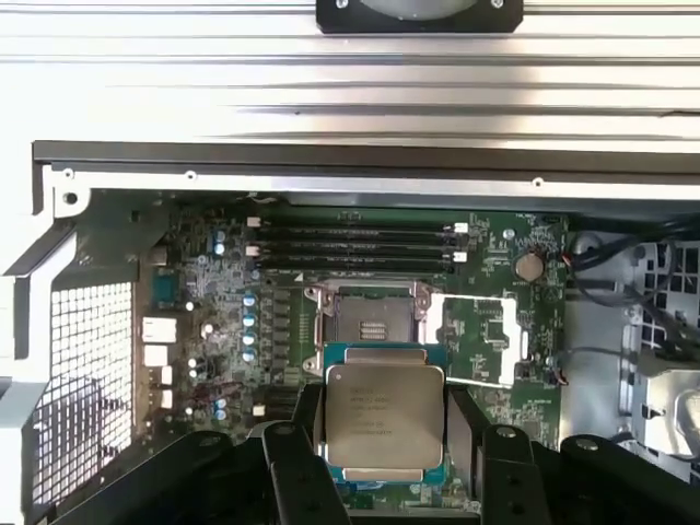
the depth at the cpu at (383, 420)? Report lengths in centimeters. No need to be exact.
16 cm

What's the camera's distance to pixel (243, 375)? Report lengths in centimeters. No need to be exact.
33 cm

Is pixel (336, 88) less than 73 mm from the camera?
No

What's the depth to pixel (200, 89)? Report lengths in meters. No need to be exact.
0.17 m

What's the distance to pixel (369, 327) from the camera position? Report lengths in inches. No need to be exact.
13 in

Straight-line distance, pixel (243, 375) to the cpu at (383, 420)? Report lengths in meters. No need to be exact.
0.19 m

